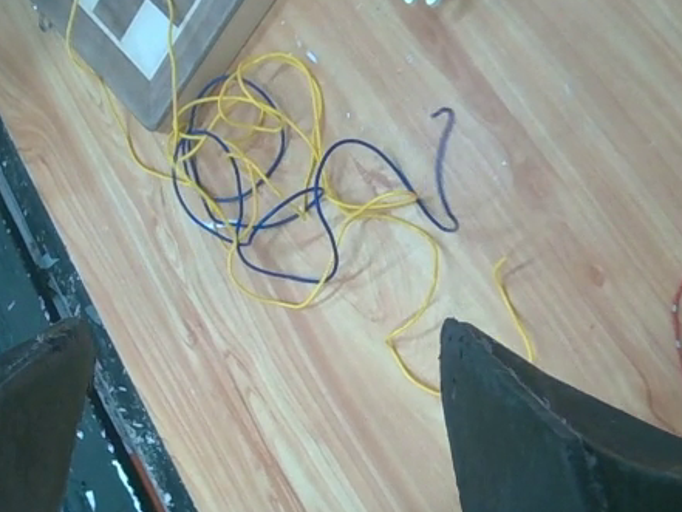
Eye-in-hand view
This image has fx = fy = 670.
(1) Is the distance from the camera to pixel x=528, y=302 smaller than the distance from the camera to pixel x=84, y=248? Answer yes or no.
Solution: yes
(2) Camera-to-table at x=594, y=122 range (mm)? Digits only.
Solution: 292
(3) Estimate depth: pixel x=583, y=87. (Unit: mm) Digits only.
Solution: 294
